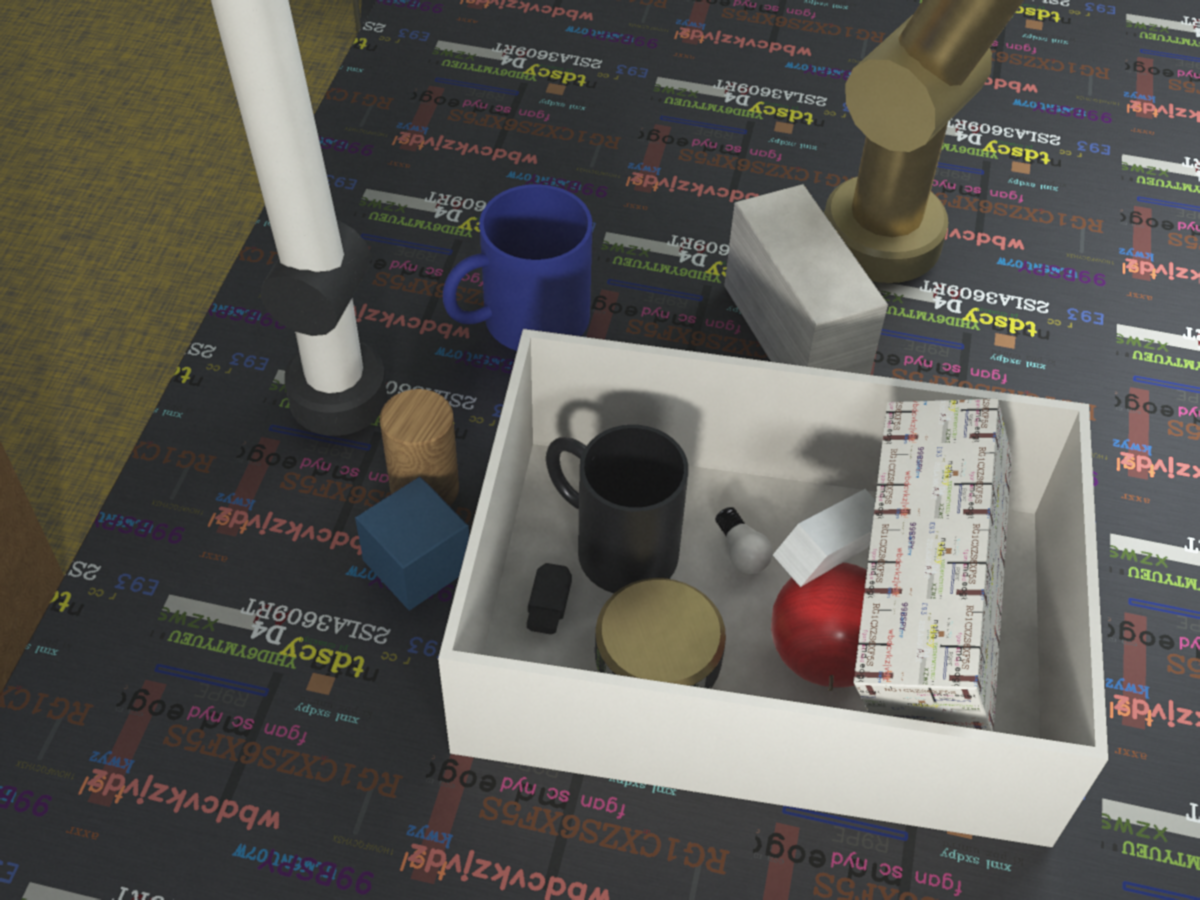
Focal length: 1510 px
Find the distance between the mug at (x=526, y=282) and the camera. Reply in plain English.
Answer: Depth: 1111mm.
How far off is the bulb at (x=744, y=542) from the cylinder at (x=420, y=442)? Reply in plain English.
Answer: Looks like 230mm.
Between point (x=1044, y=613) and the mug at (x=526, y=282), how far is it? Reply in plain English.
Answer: Just about 434mm.
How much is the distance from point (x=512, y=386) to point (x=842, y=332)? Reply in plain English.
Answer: approx 256mm
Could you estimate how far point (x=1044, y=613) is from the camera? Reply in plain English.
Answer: The camera is 1012mm from point (x=1044, y=613).
